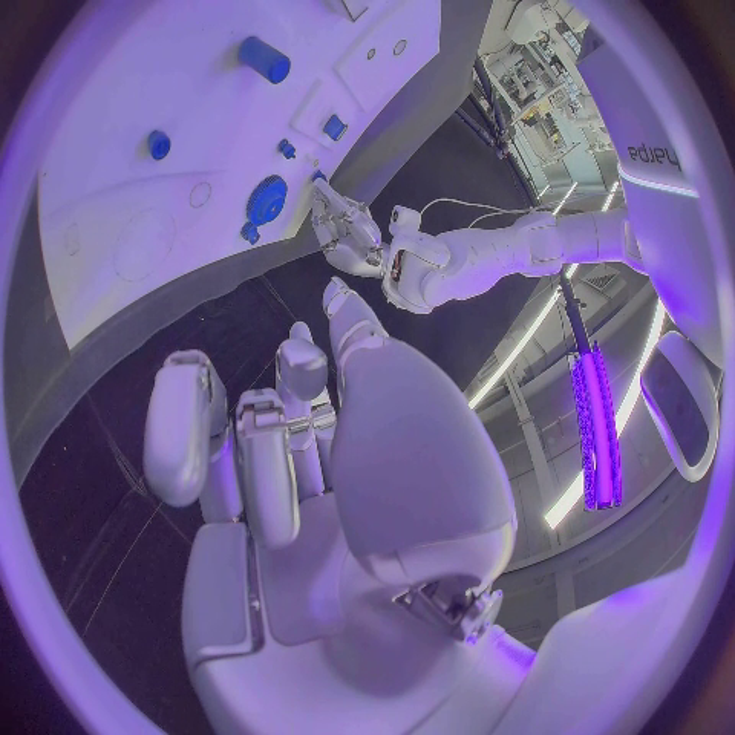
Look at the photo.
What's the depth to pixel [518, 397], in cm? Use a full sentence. In this image, the depth of pixel [518, 397] is roughly 223.0cm.
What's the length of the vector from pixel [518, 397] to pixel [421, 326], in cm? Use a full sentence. The straight-line distance between pixel [518, 397] and pixel [421, 326] is 206.7cm.
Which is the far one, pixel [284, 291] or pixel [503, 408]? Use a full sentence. Seen from the camera, of pixel [284, 291] and pixel [503, 408] the further one is pixel [503, 408].
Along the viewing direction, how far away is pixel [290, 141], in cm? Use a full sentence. The depth of pixel [290, 141] is 17.4cm.
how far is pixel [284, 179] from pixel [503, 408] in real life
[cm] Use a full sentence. A string stretched from pixel [503, 408] to pixel [284, 179] would measure 317.4cm.
